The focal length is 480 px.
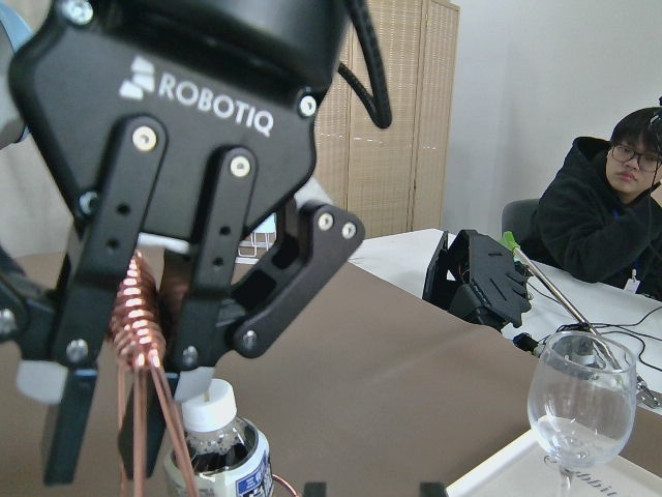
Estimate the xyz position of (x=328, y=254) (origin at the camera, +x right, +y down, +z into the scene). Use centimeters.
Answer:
(-0.1, 0.2, 15.6)

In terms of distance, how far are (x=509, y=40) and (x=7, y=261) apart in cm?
310.5

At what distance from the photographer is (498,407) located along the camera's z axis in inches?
24.40

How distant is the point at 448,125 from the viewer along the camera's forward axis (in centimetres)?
262.6

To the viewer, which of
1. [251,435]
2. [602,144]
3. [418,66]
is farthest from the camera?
[418,66]

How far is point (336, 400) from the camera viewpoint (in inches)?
24.73

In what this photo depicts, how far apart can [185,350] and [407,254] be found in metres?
1.416

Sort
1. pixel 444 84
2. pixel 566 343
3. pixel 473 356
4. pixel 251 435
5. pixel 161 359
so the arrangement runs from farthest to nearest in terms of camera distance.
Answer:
1. pixel 444 84
2. pixel 473 356
3. pixel 566 343
4. pixel 251 435
5. pixel 161 359

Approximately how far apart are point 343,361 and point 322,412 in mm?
126

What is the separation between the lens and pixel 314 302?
3.012 ft

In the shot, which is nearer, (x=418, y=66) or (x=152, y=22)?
(x=152, y=22)

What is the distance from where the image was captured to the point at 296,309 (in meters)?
0.155

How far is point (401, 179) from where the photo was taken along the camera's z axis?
8.088ft

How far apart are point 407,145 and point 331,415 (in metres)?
2.000

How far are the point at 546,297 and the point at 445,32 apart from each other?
5.570ft

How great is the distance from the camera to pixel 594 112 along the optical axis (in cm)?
246.2

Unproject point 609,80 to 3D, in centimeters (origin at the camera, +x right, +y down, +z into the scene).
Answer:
(138.0, -82.9, 237.2)

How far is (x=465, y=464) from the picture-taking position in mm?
522

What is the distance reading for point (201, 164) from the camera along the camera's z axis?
129 mm

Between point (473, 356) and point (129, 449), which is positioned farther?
point (473, 356)

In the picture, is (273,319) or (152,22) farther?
(273,319)

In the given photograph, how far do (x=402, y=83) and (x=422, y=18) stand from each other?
313mm

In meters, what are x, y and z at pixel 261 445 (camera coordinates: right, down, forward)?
(-0.043, 0.121, 0.292)
